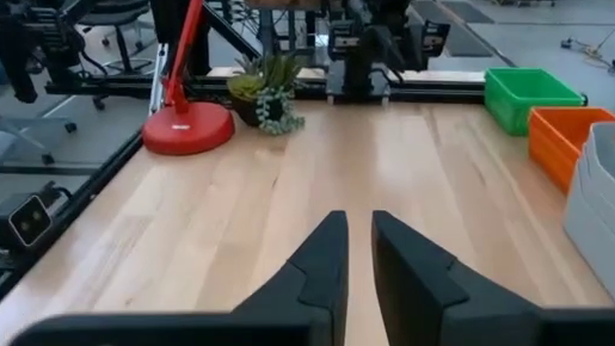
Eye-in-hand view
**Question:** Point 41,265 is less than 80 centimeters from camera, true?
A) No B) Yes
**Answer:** B

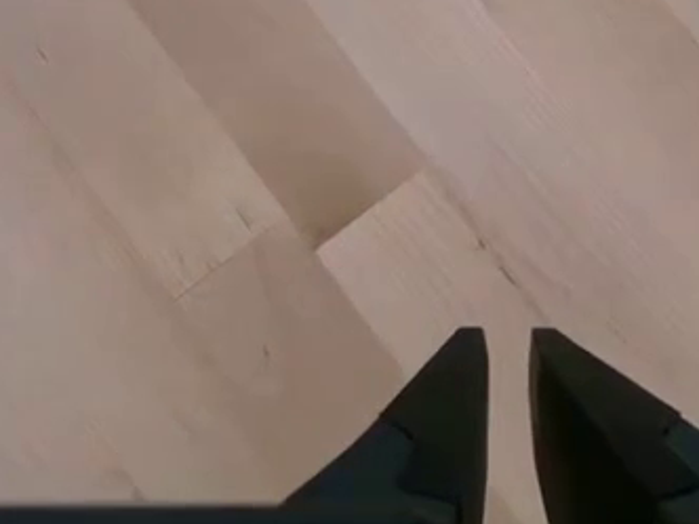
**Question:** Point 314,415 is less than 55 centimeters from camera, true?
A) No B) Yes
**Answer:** B

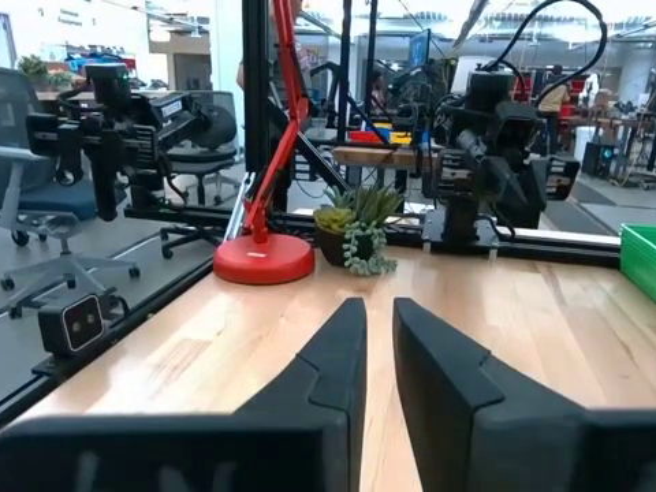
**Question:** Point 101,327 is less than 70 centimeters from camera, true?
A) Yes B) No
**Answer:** A

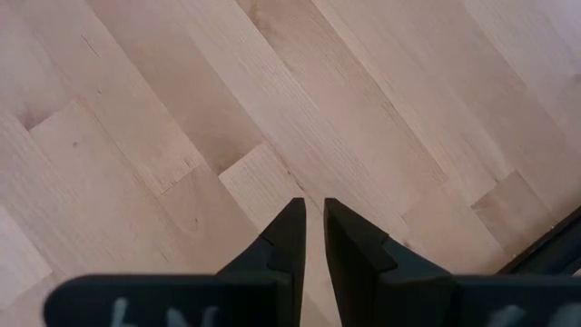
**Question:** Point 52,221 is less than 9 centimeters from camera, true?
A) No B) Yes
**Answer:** A

